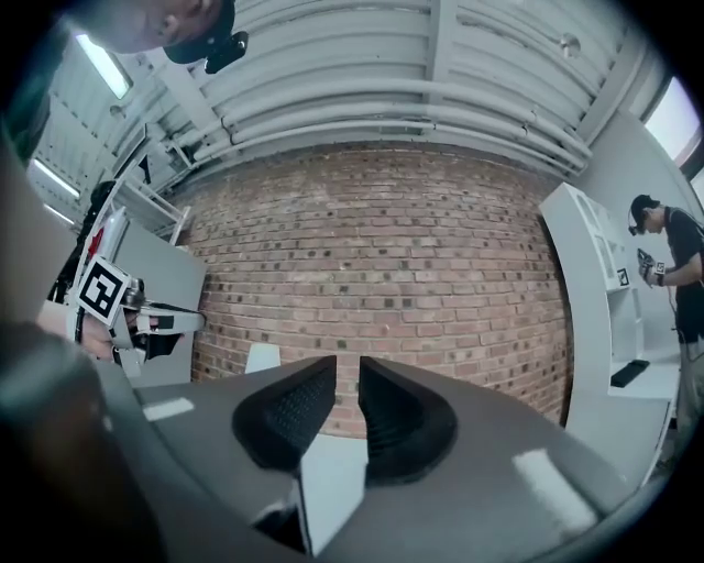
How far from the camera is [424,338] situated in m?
0.627

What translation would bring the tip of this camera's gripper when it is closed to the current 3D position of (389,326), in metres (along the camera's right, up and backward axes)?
(0.174, -0.158, -0.552)

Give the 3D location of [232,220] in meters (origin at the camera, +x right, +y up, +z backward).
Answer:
(-0.772, 0.360, -0.948)

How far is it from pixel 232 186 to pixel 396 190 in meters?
1.230

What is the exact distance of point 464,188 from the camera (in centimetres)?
83.3

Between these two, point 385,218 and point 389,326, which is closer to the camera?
point 389,326

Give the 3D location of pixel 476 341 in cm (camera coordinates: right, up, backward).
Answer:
(55.1, -28.8, -59.0)

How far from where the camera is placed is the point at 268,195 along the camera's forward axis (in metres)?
0.971

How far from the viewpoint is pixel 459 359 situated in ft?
1.900

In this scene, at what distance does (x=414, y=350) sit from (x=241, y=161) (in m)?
1.914

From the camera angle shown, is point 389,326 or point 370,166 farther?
point 370,166

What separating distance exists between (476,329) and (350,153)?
4.216 ft

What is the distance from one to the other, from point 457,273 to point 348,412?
0.767 m

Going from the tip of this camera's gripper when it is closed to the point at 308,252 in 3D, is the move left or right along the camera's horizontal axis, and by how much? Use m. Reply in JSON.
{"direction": "left", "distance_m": 0.193}

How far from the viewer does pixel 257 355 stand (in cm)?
54.8

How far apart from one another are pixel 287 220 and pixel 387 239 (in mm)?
556

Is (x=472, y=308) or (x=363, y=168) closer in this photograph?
(x=472, y=308)

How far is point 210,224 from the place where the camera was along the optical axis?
0.973m

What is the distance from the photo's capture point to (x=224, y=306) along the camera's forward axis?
76.6cm

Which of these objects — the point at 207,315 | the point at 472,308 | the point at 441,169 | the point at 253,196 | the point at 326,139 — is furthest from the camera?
the point at 326,139

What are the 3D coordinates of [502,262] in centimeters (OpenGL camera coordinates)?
(78.2, 6.4, -67.6)

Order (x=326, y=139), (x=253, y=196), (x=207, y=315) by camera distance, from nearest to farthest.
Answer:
(x=207, y=315)
(x=253, y=196)
(x=326, y=139)

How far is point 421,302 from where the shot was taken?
0.671 meters

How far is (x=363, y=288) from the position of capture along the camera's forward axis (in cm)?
71.9

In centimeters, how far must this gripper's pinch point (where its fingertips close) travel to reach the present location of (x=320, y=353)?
62.3

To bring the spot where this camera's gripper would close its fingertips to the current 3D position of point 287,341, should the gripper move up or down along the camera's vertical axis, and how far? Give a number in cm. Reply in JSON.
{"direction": "down", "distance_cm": 24.0}

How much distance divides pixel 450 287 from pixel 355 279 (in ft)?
1.401
